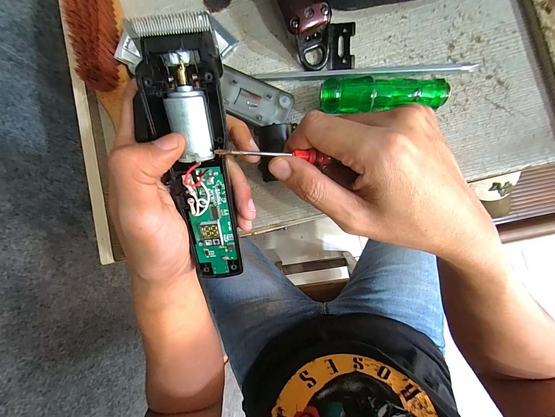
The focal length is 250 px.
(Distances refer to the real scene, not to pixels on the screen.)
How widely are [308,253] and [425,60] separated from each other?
93.0 cm

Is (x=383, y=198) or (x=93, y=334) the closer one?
(x=383, y=198)

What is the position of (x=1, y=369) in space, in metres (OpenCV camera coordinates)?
(-0.339, 0.198, 0.308)

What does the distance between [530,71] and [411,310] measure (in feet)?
1.373

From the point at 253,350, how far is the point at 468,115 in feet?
1.617

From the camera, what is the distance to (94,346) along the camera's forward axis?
1.405ft

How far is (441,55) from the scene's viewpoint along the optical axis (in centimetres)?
20.1

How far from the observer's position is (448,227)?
154 mm

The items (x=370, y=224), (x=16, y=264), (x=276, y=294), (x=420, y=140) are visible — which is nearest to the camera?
(x=420, y=140)

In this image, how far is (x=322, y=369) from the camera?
1.185ft

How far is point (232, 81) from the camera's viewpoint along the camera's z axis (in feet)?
0.715

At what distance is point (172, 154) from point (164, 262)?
0.067m

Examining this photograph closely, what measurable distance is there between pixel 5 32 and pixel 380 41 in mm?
473

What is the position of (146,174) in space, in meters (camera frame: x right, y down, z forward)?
(-0.070, -0.018, 0.133)

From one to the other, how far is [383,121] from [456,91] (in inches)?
4.15

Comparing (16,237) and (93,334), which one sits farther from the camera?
(93,334)

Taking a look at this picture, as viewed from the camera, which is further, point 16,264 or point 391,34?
point 16,264

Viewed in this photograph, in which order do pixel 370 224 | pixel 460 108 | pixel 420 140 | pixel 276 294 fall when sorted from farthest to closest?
pixel 276 294 → pixel 460 108 → pixel 370 224 → pixel 420 140

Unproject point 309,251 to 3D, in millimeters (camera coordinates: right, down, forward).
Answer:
(140, 187, 1077)

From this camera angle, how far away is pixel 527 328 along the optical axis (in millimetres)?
222

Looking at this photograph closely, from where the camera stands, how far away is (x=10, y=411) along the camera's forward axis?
30.4 cm

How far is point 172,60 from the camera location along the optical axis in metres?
0.139

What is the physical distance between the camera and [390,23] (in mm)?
208
